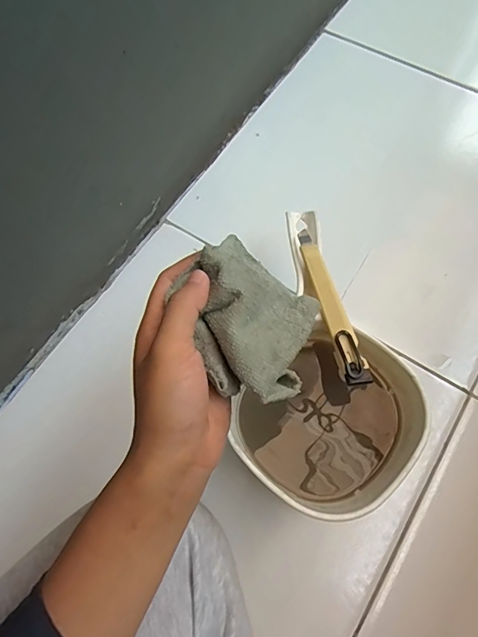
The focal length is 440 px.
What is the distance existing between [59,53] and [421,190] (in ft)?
1.53

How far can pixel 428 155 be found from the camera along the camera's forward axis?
591 mm

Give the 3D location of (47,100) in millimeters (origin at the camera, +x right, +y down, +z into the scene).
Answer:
(-141, -161, 321)

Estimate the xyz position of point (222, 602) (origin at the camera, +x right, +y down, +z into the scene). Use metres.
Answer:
(-0.011, 0.196, 0.300)

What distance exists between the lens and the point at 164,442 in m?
0.22

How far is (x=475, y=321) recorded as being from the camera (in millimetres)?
528

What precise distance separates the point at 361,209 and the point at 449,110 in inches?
7.09

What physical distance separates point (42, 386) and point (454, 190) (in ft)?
1.87

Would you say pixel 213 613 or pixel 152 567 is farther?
pixel 213 613

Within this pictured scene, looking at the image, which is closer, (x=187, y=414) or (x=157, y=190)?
(x=187, y=414)

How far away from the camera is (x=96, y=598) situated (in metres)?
0.23

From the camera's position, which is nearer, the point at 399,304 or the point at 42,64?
the point at 42,64

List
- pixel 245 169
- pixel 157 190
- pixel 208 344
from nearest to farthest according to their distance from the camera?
pixel 208 344
pixel 157 190
pixel 245 169

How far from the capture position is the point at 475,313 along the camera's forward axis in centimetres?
53.5

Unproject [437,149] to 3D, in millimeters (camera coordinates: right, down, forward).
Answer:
(269, -229, 590)

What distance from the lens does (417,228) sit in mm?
576

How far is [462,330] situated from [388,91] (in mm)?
338

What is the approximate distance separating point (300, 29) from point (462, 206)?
0.34 meters

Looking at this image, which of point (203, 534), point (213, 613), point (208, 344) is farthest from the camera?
point (203, 534)

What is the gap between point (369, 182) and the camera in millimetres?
590

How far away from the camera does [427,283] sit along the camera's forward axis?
0.55 metres

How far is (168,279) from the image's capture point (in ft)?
0.88

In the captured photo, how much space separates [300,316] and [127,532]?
0.492ft
